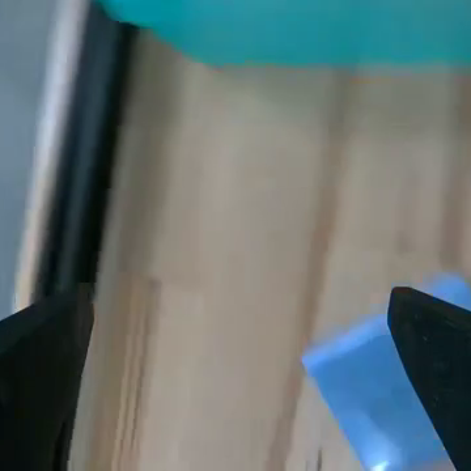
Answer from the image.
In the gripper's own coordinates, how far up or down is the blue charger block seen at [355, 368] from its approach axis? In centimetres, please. 2.5 cm down
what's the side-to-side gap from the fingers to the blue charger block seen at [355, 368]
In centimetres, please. 3.5 cm right
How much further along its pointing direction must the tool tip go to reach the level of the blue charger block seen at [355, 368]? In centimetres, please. Approx. 1.1 cm
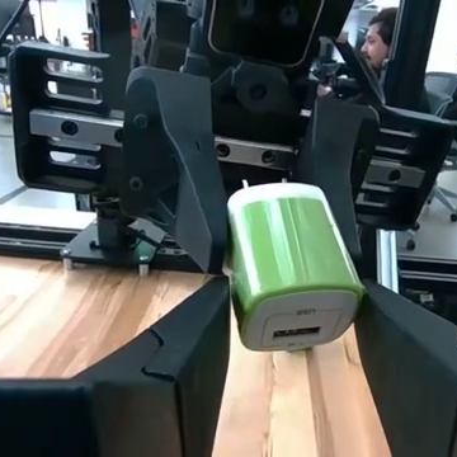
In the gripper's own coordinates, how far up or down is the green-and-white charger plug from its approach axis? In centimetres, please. 1.3 cm up
